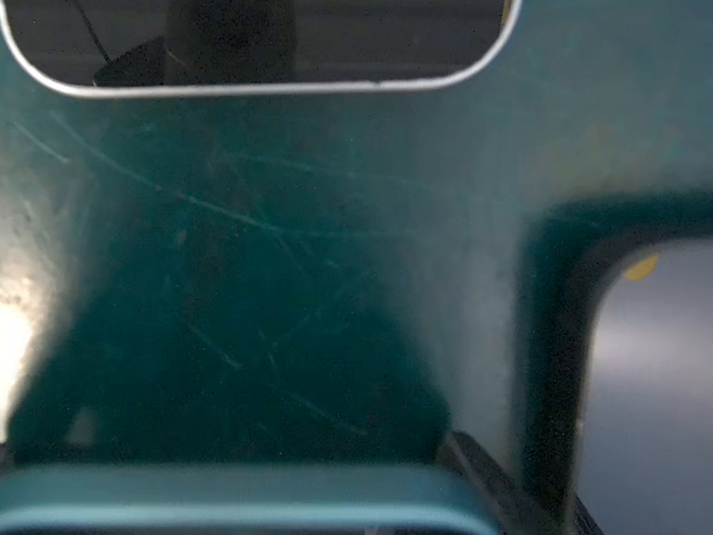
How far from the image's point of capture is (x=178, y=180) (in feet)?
0.267

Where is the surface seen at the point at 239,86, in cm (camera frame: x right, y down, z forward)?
(-1.7, -2.5, 7.6)

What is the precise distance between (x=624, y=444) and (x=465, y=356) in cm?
2.8

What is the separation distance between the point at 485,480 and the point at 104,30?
0.273ft

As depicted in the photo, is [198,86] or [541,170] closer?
[198,86]

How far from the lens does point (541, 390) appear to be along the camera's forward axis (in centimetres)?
10.9

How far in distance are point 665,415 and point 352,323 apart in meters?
0.052

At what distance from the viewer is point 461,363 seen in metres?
0.104

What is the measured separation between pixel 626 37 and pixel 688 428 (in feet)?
0.201

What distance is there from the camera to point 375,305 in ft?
0.317

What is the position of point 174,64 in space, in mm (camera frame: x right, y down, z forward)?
(-26, -27, 72)

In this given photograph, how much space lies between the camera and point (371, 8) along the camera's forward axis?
0.251ft

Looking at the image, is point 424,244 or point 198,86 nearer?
point 198,86

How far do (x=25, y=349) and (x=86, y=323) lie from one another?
0.038 feet

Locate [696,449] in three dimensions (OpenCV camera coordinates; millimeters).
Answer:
(53, 26, 114)

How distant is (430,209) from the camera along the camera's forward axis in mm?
93

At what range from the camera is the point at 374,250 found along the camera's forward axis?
9.3cm

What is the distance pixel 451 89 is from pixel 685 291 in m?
0.047

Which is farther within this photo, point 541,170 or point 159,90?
point 541,170

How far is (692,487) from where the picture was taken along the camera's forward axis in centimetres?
11.7

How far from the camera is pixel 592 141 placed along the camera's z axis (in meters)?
0.095
